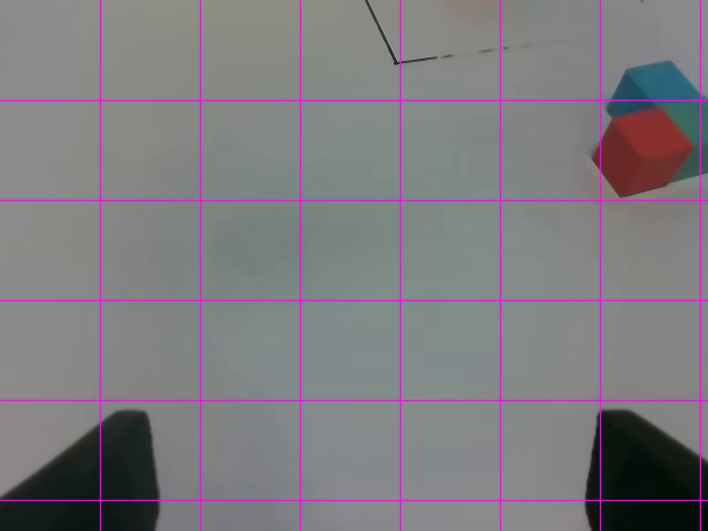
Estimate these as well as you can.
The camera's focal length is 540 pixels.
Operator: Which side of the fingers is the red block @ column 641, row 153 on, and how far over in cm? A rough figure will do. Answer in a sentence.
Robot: Laterally, the red block @ column 641, row 153 lies away from the gripper tips by 20 cm right.
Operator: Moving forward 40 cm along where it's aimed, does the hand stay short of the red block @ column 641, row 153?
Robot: No
